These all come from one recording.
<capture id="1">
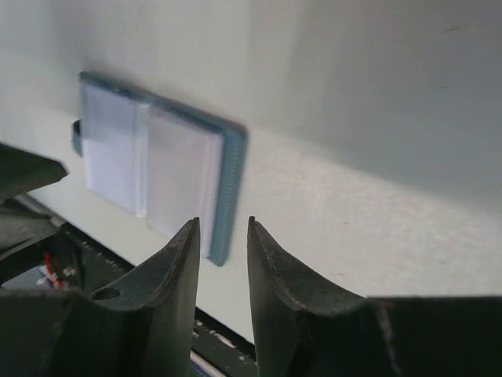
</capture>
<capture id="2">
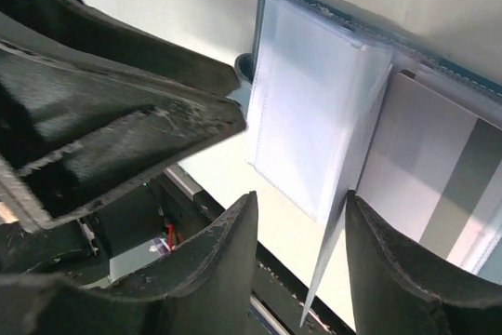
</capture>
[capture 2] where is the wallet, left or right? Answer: right
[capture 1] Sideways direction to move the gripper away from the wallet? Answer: right
